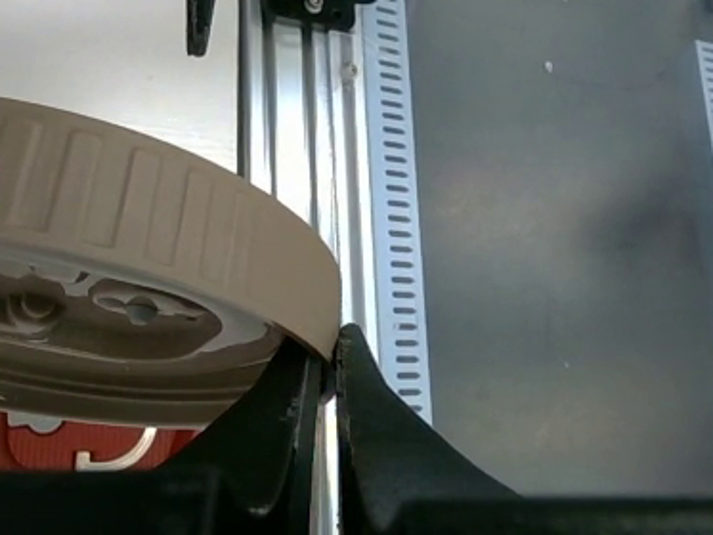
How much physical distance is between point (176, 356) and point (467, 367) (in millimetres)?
400

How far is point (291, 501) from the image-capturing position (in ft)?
0.231

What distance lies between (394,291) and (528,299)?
0.387ft

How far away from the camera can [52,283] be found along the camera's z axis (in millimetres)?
143

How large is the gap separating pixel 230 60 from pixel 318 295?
406 millimetres

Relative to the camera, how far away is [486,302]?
0.553 meters

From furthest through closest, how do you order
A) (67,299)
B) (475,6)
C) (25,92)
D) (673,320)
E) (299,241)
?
(673,320) → (475,6) → (25,92) → (67,299) → (299,241)

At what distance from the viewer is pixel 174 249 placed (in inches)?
3.69

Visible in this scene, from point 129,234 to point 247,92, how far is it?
1.379ft

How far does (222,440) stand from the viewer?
88 millimetres

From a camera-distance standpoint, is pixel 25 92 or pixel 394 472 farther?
pixel 25 92

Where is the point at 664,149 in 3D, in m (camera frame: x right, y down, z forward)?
(0.277, -0.106, 0.684)

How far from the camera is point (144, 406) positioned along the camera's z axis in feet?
0.563

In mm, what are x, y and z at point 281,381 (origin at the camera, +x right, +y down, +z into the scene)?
(-11, 17, 111)

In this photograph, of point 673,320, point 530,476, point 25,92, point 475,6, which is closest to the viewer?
point 25,92

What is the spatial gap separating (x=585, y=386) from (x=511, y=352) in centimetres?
7.5

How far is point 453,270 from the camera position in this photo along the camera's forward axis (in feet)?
1.784

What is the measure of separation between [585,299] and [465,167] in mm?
145

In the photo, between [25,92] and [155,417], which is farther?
[25,92]

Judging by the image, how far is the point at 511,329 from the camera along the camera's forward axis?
1.834 ft

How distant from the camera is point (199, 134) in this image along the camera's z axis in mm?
471

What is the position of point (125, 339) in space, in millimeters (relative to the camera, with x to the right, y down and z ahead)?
(-49, 15, 156)
